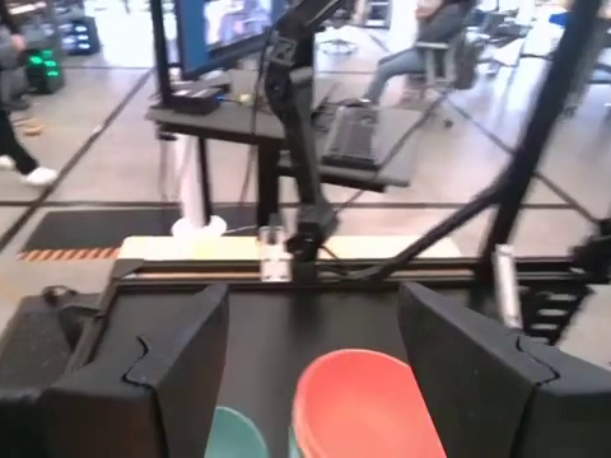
the surface at (55, 155) compared to the surface at (61, 103), nearer ... the surface at (55, 155)
distance from camera to the teal bowl ... 0.50 m
farther from camera (the surface at (107, 227) vs the red-pink bowl) ... the surface at (107, 227)
the surface at (23, 177) distance to camera ... 2.78 m
